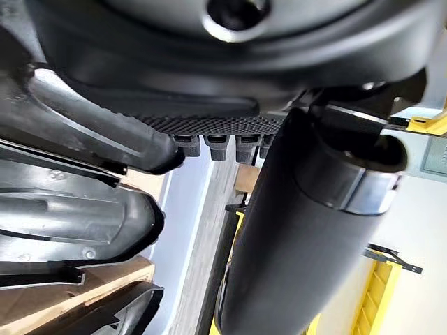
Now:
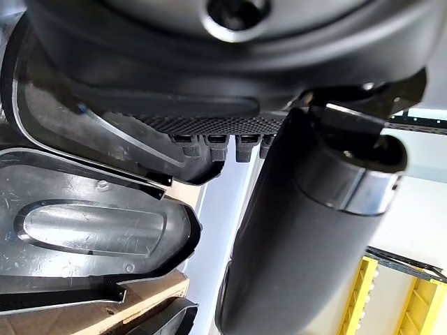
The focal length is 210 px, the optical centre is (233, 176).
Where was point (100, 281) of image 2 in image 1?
[60, 266]
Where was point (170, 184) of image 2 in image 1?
[125, 173]
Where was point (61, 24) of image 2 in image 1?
on the gripper
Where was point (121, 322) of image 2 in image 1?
[83, 303]
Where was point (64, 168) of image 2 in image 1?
[14, 157]
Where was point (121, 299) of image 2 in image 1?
[79, 281]
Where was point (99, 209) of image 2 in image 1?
[55, 197]
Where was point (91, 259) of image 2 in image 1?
[48, 245]
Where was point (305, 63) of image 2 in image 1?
on the gripper
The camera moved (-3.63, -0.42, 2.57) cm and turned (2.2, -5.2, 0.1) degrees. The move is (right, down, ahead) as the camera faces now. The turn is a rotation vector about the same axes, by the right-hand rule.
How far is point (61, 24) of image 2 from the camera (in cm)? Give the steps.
Match in image 1: it moves with the camera, so can't triangulate
Depth ≈ 4.2 cm
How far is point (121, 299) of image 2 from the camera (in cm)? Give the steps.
Match in image 1: (79, 281)
Lens distortion: small
Without the rotation = (79, 281) rotated by (-2.2, 5.2, -0.1) degrees = (104, 285)
Shift in x = 104 - 121 = -17 px
Pixels from centre = 104 - 233 = -129 px
Depth = (focal length * move right - pixels from centre * move ahead) / shift = (210 * (-3.63) - (-129) * 2.57) / (-17) = (-762.3 - (-331.53)) / (-17) = -430.77 / (-17) = 25.3 cm
